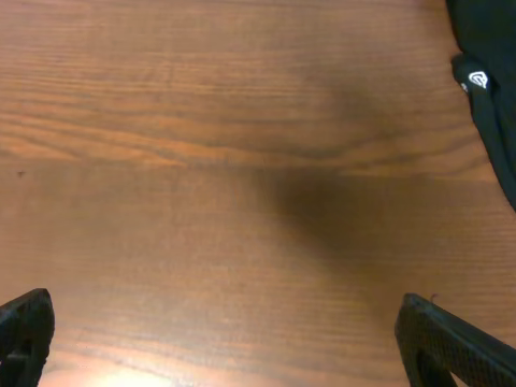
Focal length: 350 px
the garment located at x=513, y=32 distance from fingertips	399 mm
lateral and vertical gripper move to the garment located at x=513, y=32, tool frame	268 mm right, then 73 mm up
